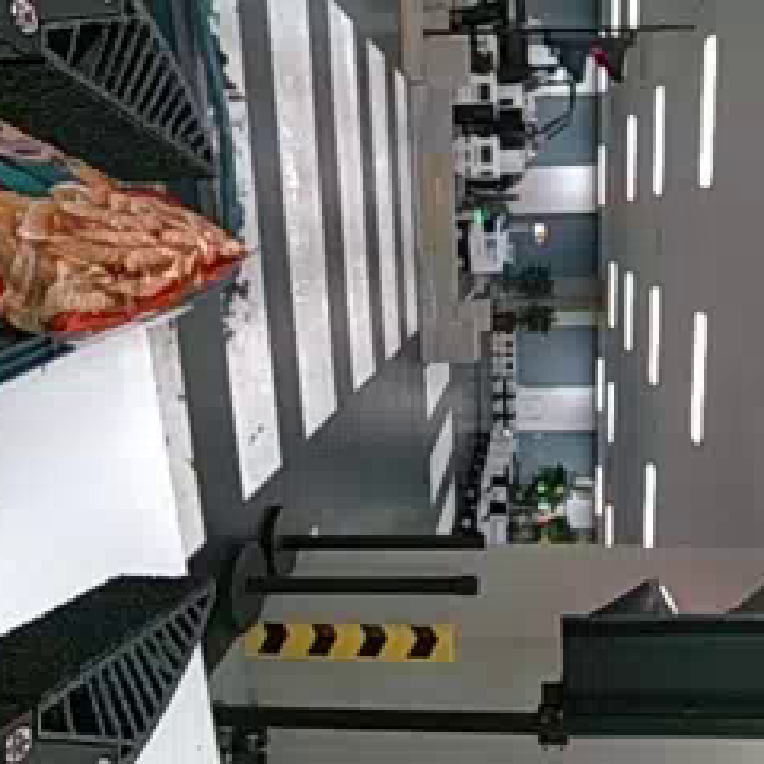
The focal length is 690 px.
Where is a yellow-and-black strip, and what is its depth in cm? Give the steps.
Pixel: (345, 644)
Edge pixels: (246, 640), (453, 644)
Apparent span = √((453 - 246)² + (644 - 640)²) = 207 px
True span ≈ 77.5 cm
Distance from the camera = focal length × true span / apparent span = 690 × 77.5 / 207 = 258.3 cm
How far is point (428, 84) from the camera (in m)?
6.404
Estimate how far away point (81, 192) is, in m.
0.312
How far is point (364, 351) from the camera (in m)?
4.479
